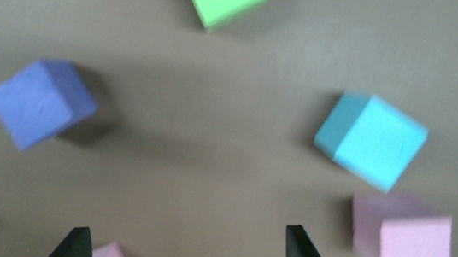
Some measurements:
### With the gripper at the image centre, which of its sides is less likely to bump the pink block @ [402, 236], right or left?
Options: left | right
left

### Suppose the image is rotated 180 degrees. Which of the blue block @ [366, 134] or the pink block @ [402, 236] would end up nearer the top edge?
Options: the pink block | the blue block
the pink block

